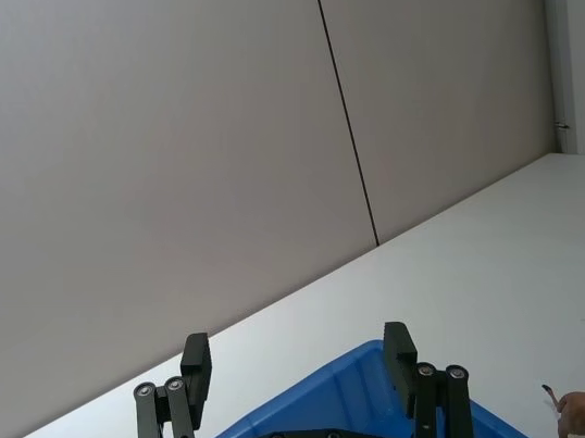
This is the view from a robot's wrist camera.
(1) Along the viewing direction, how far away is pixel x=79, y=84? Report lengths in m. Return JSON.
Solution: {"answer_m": 0.430}
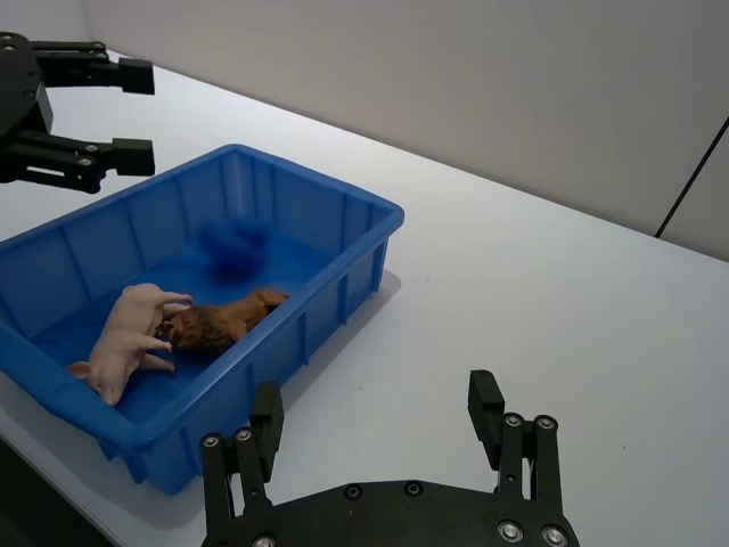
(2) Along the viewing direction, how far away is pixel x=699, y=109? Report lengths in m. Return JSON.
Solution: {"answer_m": 0.412}
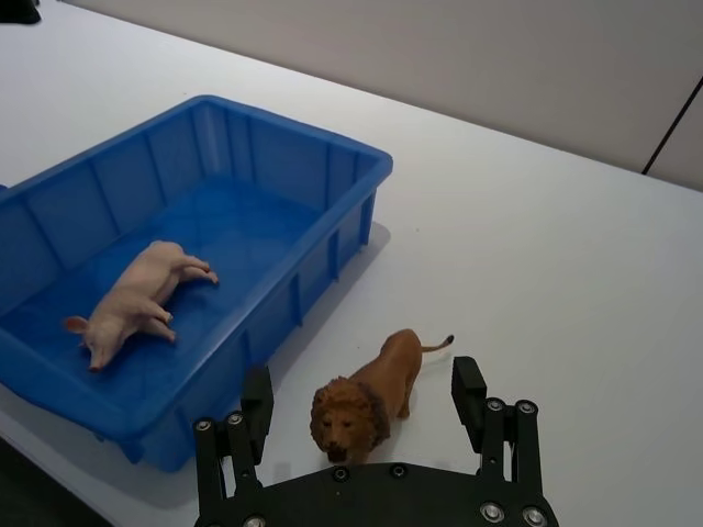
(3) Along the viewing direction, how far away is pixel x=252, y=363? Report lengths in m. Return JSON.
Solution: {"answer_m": 0.244}
